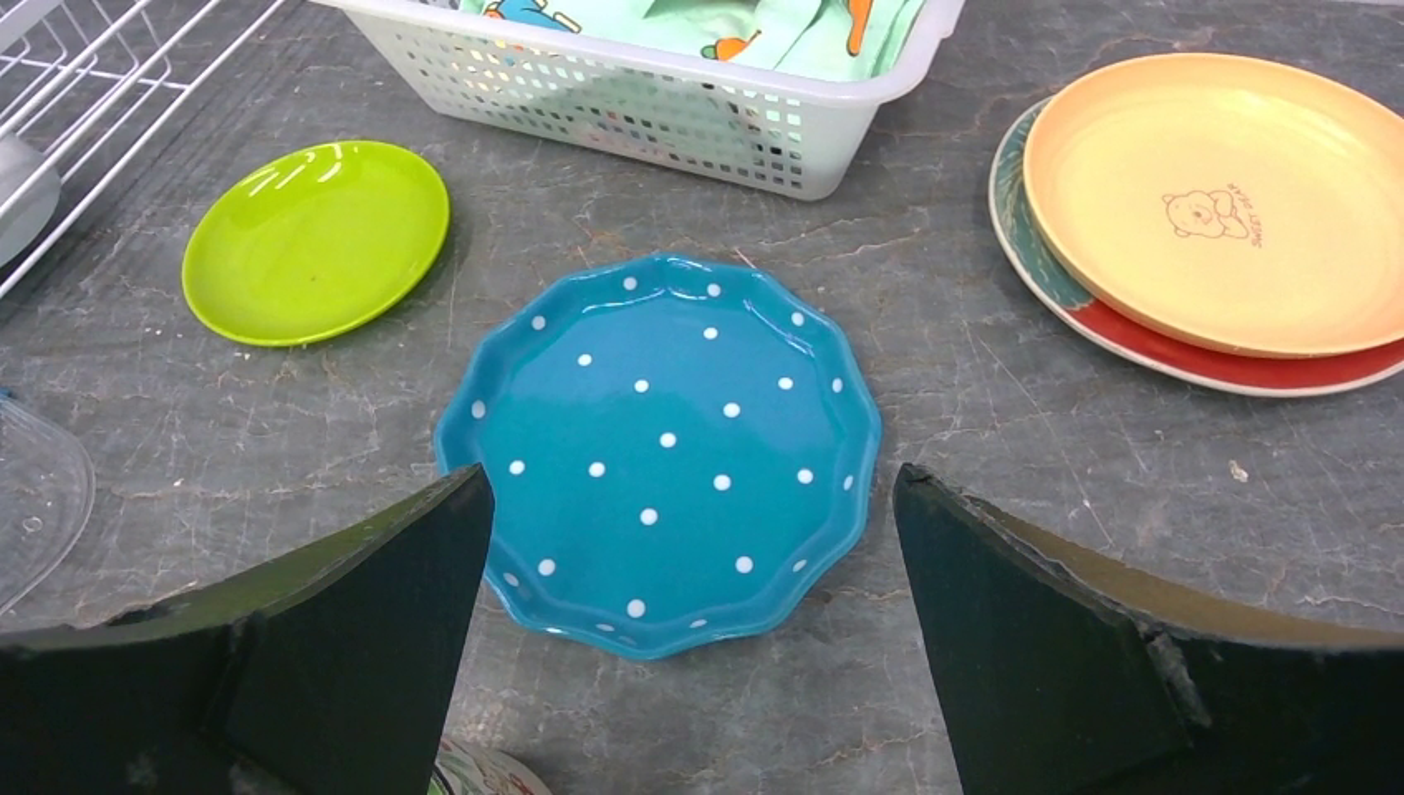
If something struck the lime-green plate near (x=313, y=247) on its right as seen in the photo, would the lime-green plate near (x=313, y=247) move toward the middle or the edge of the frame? The edge.
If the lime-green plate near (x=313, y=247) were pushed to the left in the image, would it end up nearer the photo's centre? No.
